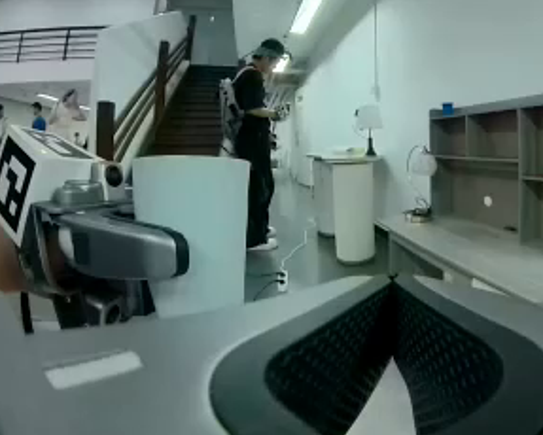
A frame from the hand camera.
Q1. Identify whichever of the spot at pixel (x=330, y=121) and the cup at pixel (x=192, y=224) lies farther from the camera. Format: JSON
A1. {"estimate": "spot at pixel (x=330, y=121)"}

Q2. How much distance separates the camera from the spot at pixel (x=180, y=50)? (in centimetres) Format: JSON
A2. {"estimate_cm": 568}

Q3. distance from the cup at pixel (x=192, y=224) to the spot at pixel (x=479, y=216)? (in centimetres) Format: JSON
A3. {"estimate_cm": 143}

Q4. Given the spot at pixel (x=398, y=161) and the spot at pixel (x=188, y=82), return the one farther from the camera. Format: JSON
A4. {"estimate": "spot at pixel (x=188, y=82)"}

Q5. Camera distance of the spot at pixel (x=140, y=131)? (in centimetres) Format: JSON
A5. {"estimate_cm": 414}

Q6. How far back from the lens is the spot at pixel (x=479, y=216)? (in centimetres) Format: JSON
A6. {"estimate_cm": 117}

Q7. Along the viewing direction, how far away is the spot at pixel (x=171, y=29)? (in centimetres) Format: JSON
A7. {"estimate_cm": 506}

